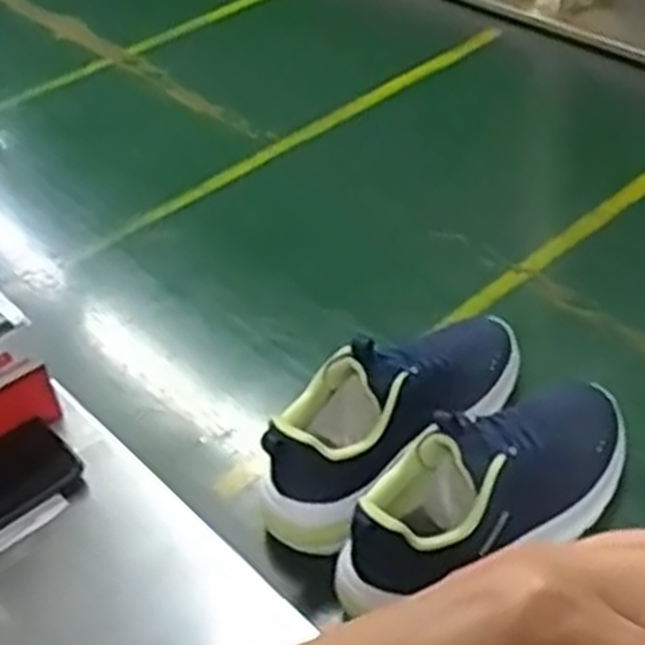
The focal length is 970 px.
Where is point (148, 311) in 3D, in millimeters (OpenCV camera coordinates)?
(-161, -10, 925)

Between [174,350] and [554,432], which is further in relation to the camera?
[174,350]

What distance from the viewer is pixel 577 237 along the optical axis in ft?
3.079

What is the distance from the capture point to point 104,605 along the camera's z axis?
27.44 inches

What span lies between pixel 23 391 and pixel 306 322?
0.269m

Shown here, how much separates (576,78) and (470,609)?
3.890 feet

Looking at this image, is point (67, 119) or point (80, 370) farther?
point (67, 119)

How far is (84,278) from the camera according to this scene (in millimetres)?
983

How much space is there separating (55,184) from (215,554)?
55.3 cm

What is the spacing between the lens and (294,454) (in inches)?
25.12

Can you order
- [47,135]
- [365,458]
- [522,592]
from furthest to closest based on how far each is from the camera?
[47,135] > [365,458] > [522,592]

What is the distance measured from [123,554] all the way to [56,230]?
454mm

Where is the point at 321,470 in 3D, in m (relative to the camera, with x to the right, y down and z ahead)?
(-0.001, 0.099, 0.649)

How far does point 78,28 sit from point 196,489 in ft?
3.186

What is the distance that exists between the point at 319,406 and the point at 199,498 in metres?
0.124

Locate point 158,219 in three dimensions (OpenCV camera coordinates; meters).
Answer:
(-0.171, -0.107, 1.036)

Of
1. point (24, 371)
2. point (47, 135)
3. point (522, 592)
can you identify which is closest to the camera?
point (522, 592)

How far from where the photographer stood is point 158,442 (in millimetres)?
782

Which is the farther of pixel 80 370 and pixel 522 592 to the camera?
pixel 80 370

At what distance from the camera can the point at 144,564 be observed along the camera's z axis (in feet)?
2.334

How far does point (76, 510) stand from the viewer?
71.8 cm

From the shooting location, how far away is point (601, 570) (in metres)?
0.249

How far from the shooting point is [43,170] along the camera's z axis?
113.7 centimetres
